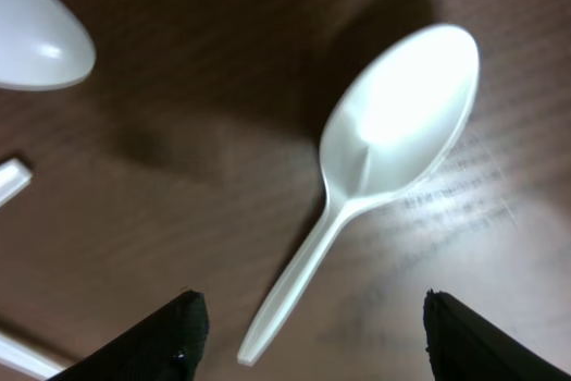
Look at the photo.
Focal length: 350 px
up or down in the picture so the gripper points at the white spoon seen at (27, 47)
A: down
B: up
B
left or right to line up w/ the white spoon seen at (27, 47)?
A: right
B: left
B
tcp to the white spoon seen at (27, 47) along the approach axis, how far
A: 8.5 centimetres
B: 3.9 centimetres
C: 18.3 centimetres
B
